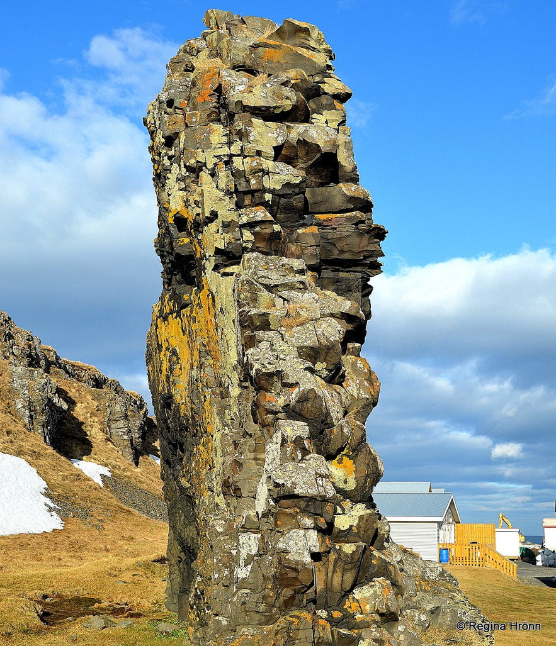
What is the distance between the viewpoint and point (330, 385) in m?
18.0

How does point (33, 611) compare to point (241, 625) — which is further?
point (33, 611)

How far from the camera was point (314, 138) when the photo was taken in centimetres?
2144

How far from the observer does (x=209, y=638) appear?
16.4m

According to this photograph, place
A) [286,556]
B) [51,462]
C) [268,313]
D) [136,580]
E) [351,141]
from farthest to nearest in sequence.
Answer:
1. [51,462]
2. [136,580]
3. [351,141]
4. [268,313]
5. [286,556]

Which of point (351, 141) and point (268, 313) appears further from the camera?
point (351, 141)

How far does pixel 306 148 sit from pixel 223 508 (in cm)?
1110

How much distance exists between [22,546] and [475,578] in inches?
1259

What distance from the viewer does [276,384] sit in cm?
1672

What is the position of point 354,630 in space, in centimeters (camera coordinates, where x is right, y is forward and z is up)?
(177, 1568, -708)

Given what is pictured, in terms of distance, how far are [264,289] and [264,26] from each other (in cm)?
1235

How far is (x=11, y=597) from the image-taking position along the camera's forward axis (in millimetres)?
27844

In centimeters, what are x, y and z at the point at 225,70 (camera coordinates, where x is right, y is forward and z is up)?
(-175, 2286, 848)

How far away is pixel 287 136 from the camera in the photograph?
69.6 feet

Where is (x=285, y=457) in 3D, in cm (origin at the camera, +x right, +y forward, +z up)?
(17, 1573, -311)

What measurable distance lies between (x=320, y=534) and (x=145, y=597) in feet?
54.8

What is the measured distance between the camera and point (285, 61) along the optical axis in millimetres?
23250

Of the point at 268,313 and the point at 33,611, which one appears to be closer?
the point at 268,313

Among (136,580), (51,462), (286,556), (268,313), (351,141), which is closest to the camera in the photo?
(286,556)

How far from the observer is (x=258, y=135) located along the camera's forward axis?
20984 mm

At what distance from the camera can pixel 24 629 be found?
76.4 ft

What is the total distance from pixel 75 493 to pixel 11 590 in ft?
120

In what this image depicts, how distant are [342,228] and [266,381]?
21.7 feet
